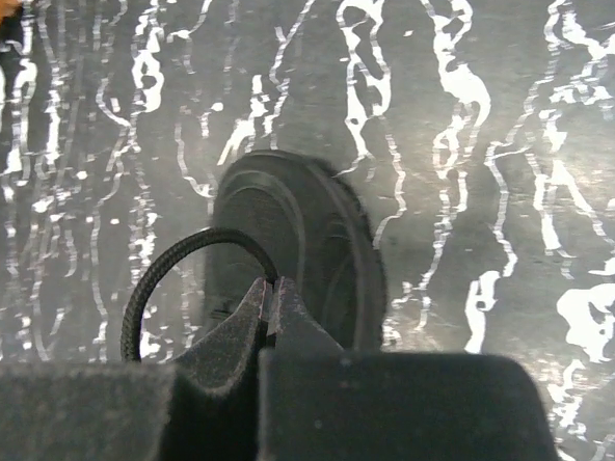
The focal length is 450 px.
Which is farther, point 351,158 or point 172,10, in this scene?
point 172,10

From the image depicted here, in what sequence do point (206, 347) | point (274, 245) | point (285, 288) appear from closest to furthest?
point (206, 347), point (285, 288), point (274, 245)

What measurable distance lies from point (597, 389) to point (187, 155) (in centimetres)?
28.8

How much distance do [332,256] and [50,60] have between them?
291 millimetres

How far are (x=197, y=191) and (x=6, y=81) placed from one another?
21.5 centimetres

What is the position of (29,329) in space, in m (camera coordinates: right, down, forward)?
(-0.253, 0.090, 0.399)

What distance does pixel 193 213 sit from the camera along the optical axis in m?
0.322

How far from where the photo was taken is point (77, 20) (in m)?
0.343

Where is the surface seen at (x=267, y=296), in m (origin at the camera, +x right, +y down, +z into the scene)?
(-0.011, 0.018, 0.123)

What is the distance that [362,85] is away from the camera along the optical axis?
0.884ft

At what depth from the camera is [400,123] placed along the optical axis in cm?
26.4

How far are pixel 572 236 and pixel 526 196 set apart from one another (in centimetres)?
3.1

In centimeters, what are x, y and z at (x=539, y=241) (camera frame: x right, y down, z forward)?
(12.5, 0.6, 24.4)

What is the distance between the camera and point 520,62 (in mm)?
239

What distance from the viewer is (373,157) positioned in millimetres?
272

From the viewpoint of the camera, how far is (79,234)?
0.365 meters

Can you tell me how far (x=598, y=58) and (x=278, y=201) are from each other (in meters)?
0.175

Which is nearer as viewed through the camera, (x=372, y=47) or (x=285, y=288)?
(x=285, y=288)

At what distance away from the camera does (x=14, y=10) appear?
1.181 ft

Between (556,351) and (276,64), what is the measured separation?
0.772 feet

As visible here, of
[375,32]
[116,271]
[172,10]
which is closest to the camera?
[375,32]

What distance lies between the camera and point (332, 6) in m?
0.271

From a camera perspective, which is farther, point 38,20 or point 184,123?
point 38,20
